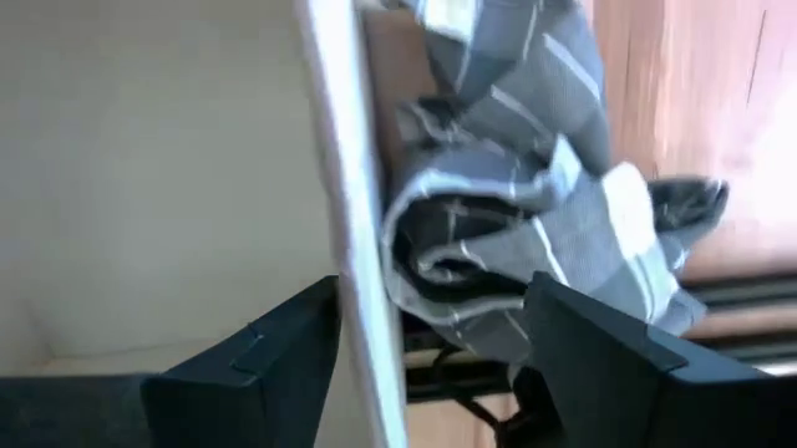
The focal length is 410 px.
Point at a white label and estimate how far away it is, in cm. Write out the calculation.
Location: (450, 18)
Edges: (424, 21), (475, 21)
Apparent size = 475 - 424 = 51 px
True size ≈ 2.7 cm
Distance = focal length · true size / apparent size = 410 · 2.7 / 51 = 21.7 cm
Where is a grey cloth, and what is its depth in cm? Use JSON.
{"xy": [513, 205], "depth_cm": 17.3}
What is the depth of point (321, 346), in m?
0.084
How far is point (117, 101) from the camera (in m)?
0.266
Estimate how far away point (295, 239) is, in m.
0.301
